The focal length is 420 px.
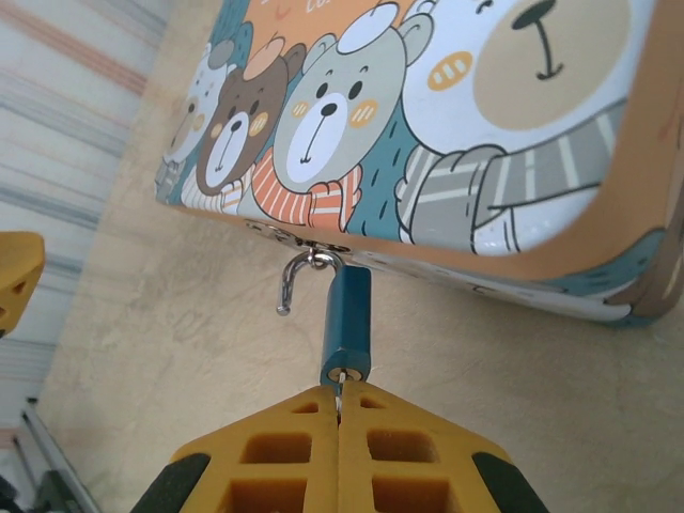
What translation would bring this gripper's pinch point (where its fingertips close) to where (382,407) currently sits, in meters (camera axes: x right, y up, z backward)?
(0.008, 0.004, 0.013)

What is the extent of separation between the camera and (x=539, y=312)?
12.3 centimetres

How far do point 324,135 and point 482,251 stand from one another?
0.171 feet

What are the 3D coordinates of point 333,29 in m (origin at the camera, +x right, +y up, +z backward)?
(-0.001, 0.059, -0.110)

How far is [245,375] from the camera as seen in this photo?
21.8 cm

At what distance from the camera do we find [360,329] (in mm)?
95

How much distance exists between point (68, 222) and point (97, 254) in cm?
12.2

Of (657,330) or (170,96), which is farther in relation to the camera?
(170,96)

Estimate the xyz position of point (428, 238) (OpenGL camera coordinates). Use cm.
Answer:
(1.4, 0.2, -6.7)

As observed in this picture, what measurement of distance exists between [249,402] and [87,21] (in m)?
0.653

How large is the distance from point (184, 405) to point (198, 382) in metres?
0.018

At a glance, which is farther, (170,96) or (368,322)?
(170,96)

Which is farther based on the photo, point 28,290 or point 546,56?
point 28,290

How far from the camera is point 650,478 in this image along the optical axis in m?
0.095

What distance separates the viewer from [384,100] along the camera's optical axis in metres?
0.085

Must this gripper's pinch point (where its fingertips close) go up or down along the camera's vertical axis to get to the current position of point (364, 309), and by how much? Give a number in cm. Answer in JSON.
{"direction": "up", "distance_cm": 2.1}

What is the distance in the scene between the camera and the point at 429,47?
81 millimetres

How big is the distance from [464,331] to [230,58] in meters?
0.132

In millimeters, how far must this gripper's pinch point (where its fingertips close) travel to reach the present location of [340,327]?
17

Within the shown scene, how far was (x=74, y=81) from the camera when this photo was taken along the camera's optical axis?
593mm

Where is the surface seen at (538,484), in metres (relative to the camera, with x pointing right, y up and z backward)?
(0.052, -0.061, -0.110)

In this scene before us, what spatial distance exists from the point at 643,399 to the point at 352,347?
2.84 inches

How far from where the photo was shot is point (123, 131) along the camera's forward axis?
0.635 meters

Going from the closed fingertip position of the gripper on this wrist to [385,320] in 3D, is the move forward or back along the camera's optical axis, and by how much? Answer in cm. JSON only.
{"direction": "forward", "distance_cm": 7.0}

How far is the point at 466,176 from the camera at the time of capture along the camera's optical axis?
65 millimetres

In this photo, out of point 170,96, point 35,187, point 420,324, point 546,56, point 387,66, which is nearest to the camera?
point 546,56

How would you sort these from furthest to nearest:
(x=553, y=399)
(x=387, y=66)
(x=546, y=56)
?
1. (x=553, y=399)
2. (x=387, y=66)
3. (x=546, y=56)
